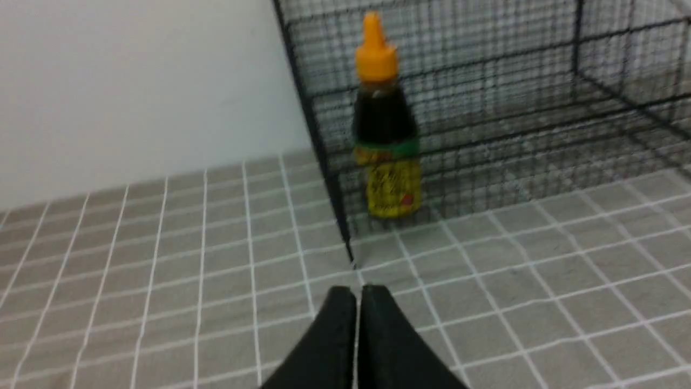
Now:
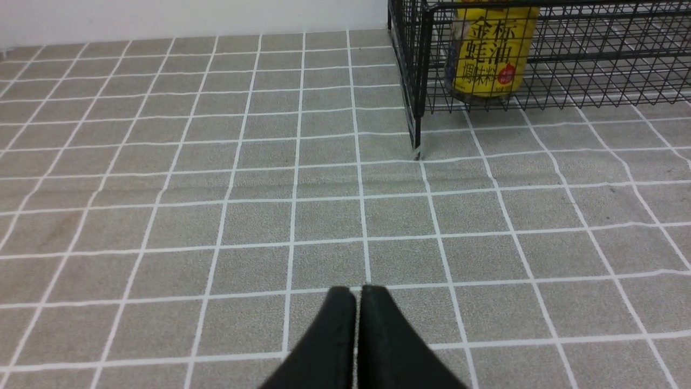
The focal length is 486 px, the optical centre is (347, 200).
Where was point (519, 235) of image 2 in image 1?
[445, 327]
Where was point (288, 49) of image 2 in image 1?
[231, 180]
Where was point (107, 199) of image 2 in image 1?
[93, 353]
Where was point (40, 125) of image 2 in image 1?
[19, 292]
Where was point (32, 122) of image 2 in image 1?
[11, 290]
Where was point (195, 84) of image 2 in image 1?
[154, 227]
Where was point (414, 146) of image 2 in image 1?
[350, 258]
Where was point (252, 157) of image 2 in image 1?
[214, 291]
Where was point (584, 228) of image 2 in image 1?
[495, 312]
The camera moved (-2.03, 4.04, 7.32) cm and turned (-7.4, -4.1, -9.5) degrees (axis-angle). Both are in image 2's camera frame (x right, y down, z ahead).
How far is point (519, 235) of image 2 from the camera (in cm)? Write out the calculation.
Match in image 1: (445, 327)
Lens distortion: small
With the camera's turn undone = (445, 327) rotated by (7.4, 4.1, 9.5) degrees = (461, 280)
Parallax in x = 461 − 519 = -58 px
Pixels from centre = 461 − 347 = 114 px
Depth = (focal length × move right − pixels from centre × move ahead) ÷ parallax = (486 × (-2.03) − 114 × 7.32) ÷ (-58) = (-986.58 − 834.48) ÷ (-58) = -1821.06 ÷ (-58) = 31.4 cm
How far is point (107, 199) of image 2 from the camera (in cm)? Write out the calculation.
Match in image 1: (93, 353)
Lens distortion: small
With the camera's turn undone = (93, 353) rotated by (7.4, 4.1, 9.5) degrees = (126, 245)
Parallax in y = 245 − 199 = 46 px
Pixels from centre = 245 − 200 = 45 px
Depth = (focal length × move down − pixels from centre × move ahead) ÷ parallax = (486 × 4.04 − 45 × 7.32) ÷ 46 = (1963.44 − 329.4) ÷ 46 = 1634.04 ÷ 46 = 35.5 cm
